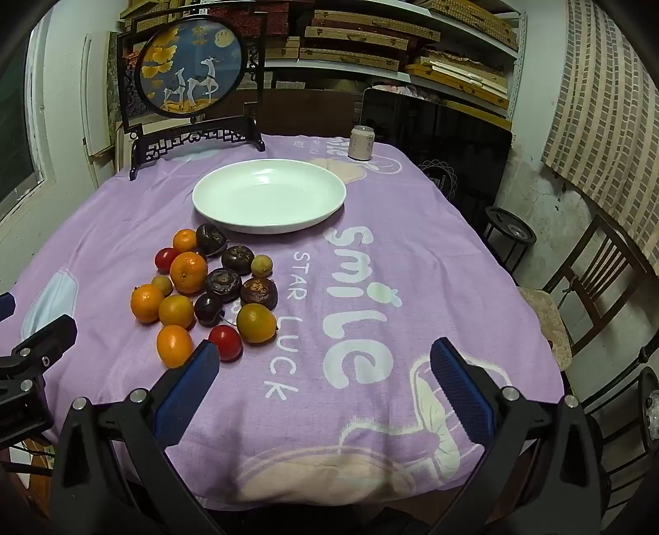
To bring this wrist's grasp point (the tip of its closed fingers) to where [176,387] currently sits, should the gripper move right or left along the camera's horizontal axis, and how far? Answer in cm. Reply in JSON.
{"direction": "left", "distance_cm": 5.2}

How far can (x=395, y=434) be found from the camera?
16.3cm

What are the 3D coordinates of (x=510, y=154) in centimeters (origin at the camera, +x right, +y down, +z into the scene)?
(121.6, -75.5, 122.0)

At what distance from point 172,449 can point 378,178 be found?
57.5cm

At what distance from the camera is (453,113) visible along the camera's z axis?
3.489ft

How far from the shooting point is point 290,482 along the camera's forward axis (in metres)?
0.131

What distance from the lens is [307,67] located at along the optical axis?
3.314 ft

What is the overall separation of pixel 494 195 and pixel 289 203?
1552 millimetres

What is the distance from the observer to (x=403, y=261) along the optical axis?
0.333 m

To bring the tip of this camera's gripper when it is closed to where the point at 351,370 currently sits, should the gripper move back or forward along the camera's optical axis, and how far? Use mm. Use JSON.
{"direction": "forward", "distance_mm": 82}

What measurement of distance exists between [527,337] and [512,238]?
112.1 cm

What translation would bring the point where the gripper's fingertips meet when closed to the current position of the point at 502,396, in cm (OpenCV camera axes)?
(5.7, 0.6, -6.9)

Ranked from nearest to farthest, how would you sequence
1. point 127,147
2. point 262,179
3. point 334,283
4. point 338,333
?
point 338,333, point 334,283, point 262,179, point 127,147

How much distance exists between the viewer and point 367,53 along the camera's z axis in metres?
0.979

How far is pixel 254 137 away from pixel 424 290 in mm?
624

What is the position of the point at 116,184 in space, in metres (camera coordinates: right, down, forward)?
(-0.545, -0.220, 0.462)

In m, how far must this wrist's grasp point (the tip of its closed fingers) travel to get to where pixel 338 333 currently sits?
0.116

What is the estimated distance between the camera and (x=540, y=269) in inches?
42.89

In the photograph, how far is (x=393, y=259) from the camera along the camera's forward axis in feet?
1.092

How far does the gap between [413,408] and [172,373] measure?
18.6 centimetres

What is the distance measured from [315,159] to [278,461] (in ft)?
2.034

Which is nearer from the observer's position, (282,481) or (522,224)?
(282,481)

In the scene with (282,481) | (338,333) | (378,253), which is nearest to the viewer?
(282,481)

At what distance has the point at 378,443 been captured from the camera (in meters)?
0.158

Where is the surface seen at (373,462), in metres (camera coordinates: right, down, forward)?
(0.035, 0.145, 0.146)

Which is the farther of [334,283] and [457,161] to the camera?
[457,161]

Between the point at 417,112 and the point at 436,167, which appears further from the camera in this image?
the point at 436,167
